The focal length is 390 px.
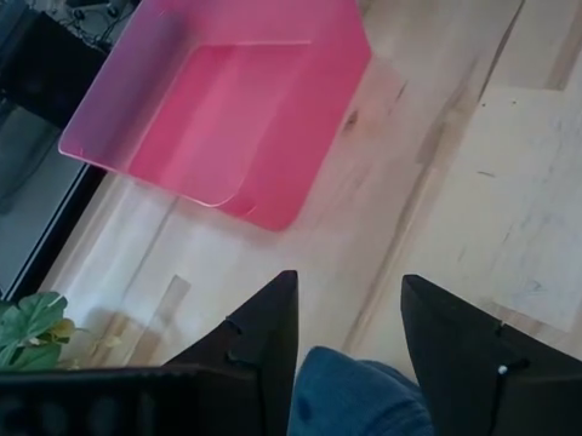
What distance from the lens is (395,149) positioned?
25.6 cm

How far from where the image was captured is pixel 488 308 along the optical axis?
191 millimetres

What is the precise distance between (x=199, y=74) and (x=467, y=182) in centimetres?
30.9

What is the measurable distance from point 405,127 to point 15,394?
25.4 centimetres

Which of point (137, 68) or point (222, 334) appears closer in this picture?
point (222, 334)

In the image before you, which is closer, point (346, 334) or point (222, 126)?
point (346, 334)

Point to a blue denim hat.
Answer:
[359, 394]

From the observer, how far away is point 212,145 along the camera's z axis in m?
0.363

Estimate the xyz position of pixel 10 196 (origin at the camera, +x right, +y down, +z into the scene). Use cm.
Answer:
(-195.9, -14.8, 287.0)

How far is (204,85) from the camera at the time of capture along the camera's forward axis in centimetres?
40.8

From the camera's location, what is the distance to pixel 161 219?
363 millimetres

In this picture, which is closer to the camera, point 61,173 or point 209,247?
point 209,247

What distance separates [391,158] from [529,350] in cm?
20.4

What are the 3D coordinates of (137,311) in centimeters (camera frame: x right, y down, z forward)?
(-12.7, 7.8, 33.5)

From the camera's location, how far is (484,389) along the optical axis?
0.205 feet

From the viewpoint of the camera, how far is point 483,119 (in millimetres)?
229

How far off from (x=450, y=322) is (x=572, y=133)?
7.27 inches

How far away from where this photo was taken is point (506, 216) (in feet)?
0.663
